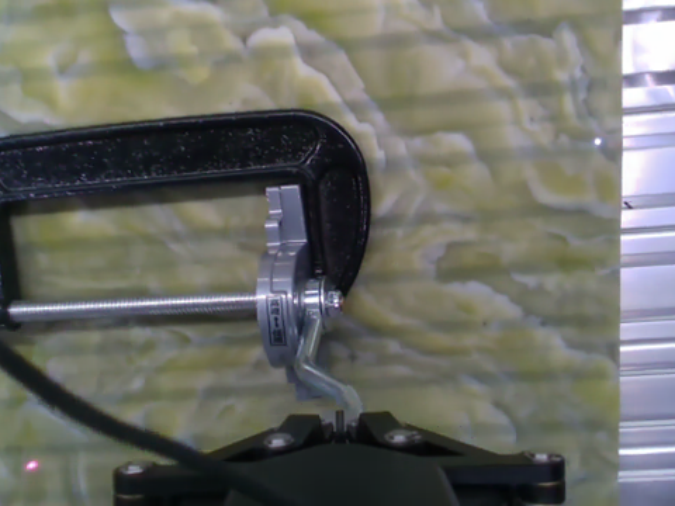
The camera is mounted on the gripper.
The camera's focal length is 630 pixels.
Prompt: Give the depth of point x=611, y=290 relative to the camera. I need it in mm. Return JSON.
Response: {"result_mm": 434}

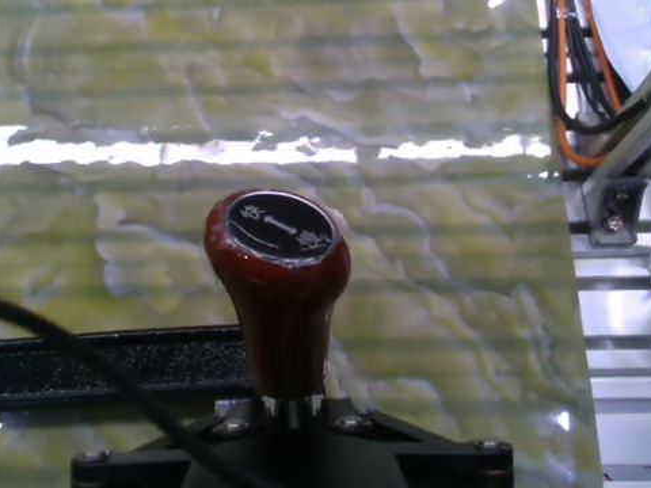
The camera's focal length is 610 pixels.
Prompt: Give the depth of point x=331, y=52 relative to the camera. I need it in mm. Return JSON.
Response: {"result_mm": 478}

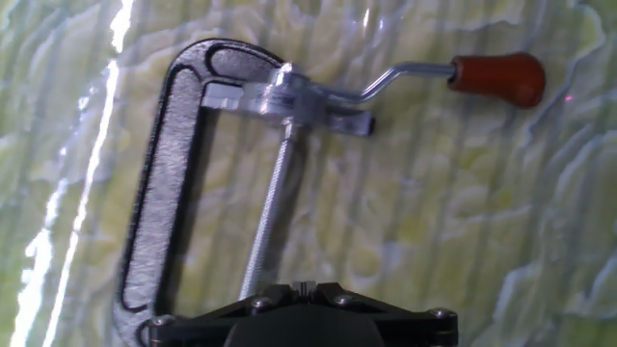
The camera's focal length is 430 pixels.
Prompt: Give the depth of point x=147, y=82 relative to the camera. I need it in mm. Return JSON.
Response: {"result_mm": 409}

